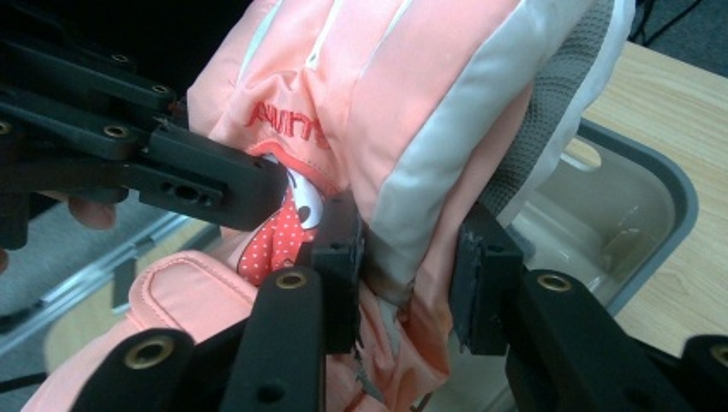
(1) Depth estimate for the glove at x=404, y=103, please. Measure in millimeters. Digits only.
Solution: 74
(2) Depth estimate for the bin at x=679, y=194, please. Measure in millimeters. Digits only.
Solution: 191
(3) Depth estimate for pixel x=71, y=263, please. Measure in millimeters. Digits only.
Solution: 352
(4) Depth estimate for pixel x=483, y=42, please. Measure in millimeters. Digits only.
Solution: 66
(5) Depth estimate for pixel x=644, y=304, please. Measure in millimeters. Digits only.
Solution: 244
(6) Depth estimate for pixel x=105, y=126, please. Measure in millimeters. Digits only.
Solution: 101
